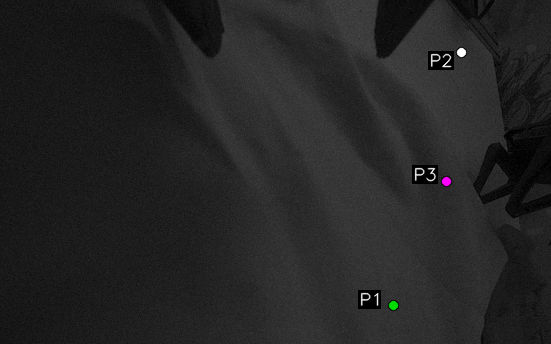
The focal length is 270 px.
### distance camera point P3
approx. 25 cm

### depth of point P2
approx. 46 cm

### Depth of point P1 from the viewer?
approx. 18 cm

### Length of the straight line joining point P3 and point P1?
approx. 13 cm

